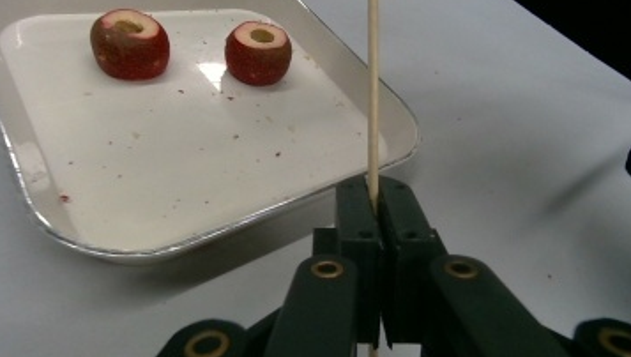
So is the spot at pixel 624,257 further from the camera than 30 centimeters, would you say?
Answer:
No.
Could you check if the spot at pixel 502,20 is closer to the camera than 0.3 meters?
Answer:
No.
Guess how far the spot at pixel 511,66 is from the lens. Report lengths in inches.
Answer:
Roughly 12.0 inches.
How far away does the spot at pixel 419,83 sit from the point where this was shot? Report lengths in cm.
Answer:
Roughly 24.1 centimeters.
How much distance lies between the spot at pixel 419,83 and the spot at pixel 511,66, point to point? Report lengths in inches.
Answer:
Roughly 4.6 inches.
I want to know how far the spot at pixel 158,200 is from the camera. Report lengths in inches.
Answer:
Roughly 5.1 inches.
